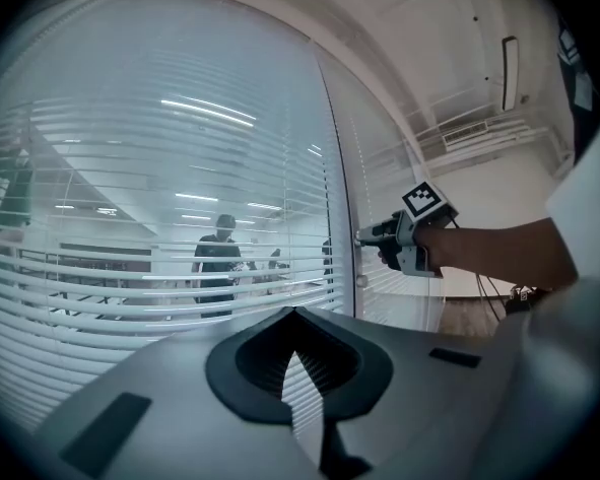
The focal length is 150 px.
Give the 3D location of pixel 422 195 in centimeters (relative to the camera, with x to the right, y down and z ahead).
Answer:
(19.9, -7.1, 20.6)

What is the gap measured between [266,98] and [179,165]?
243 millimetres

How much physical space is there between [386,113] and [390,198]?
95.5 cm

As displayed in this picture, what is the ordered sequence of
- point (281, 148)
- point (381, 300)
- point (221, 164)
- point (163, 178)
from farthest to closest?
point (381, 300) → point (281, 148) → point (221, 164) → point (163, 178)

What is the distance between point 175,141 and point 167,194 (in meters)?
0.081

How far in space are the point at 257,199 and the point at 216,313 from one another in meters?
0.171

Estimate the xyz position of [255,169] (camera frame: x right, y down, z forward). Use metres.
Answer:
(-0.071, -0.112, 0.224)

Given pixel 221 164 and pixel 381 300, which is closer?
pixel 221 164

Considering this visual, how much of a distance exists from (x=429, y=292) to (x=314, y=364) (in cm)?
140.1

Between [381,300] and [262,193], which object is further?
[381,300]

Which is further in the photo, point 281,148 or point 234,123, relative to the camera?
point 281,148

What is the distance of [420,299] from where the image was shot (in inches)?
30.95

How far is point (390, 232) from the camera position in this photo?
27.2cm

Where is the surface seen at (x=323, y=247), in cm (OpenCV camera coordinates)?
(4.6, 1.4, 29.7)

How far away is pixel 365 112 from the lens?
0.618 meters

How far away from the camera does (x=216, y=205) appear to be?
0.185 metres

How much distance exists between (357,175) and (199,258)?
17.57 inches

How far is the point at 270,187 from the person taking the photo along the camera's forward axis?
0.239 meters

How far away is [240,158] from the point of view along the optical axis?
210mm

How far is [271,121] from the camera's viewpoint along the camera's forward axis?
253 mm

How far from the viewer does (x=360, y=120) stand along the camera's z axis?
0.542 metres

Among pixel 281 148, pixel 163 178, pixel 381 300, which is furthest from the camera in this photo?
pixel 381 300

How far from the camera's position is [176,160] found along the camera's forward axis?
0.153 meters
